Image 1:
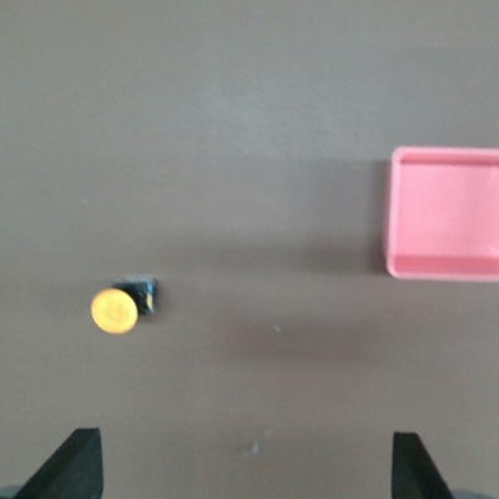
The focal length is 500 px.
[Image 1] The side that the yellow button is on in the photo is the left.
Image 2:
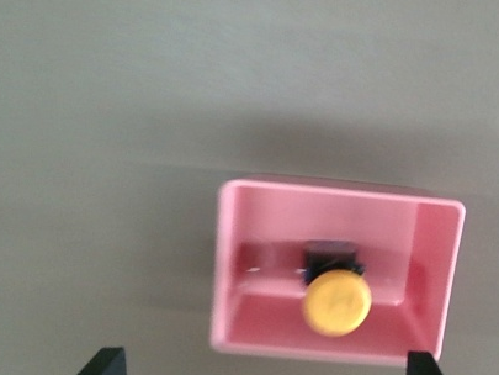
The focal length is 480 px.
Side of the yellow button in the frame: right.
